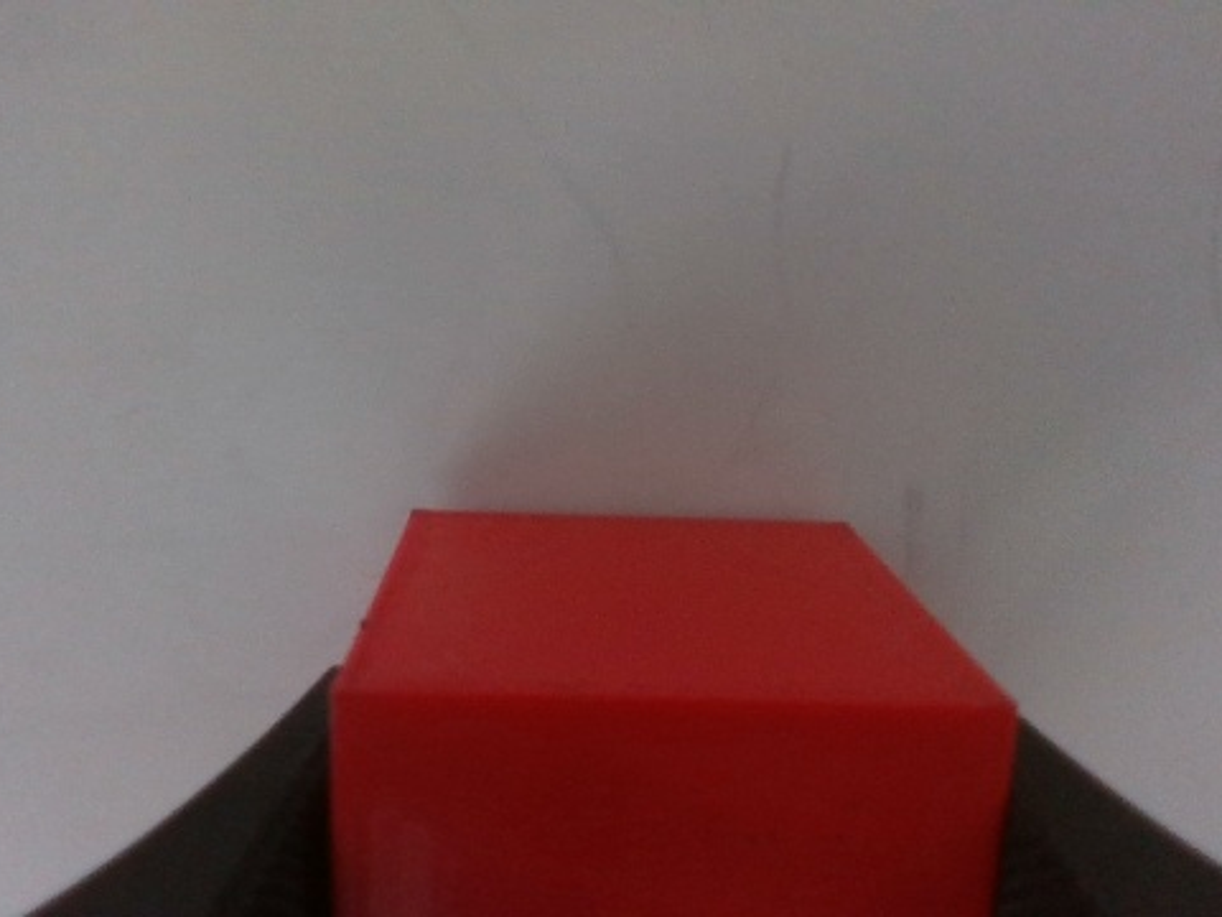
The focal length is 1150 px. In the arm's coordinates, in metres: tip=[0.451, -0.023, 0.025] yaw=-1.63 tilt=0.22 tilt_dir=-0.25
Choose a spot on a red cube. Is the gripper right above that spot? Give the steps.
Red cube: pixel (673, 714)
Spot straight below the gripper: (624, 775)
Gap right in the image ≈ 0.000 m
Gap up in the image ≈ 0.018 m
Image right, in the arm's axes = (cos(yaw), sin(yaw)) = (cos(-1.63), sin(-1.63)) = (-0.059, -0.998)
Image up, in the arm's axes = (-sin(yaw), cos(yaw)) = (0.998, -0.059)
Move = gap right · image right + gap up · image up = 0.000 · (-0.059, -0.998) + 0.018 · (0.998, -0.059) = (0.018, -0.001) m
Target = tip + move = (0.451, -0.023) + (0.018, -0.001) = (0.469, -0.024) m
Distance to move = √(0.018² + (-0.001)²) = 0.018 m
Lined up (within 0.02 m)? 0.018 < 0.02, so yes
